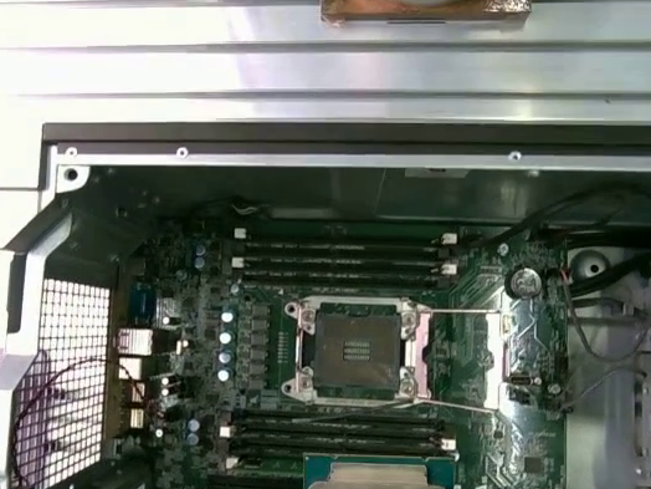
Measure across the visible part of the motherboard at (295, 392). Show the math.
Actual size ≈ 28.2 cm
Opposite edges: (142, 389), (557, 399)
Apparent size = √((557 − 142)² + (399 − 389)²) = 415 px
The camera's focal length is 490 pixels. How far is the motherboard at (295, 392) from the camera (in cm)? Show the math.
Depth = focal length × actual size ÷ apparent size = 490 × 28.2 ÷ 415 = 33.3 cm
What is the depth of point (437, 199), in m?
0.28
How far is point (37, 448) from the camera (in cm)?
24.7
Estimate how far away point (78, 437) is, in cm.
28.6
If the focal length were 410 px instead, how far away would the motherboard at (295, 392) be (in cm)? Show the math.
Depth = focal length × actual size ÷ apparent size = 410 × 28.2 ÷ 415 = 27.9 cm
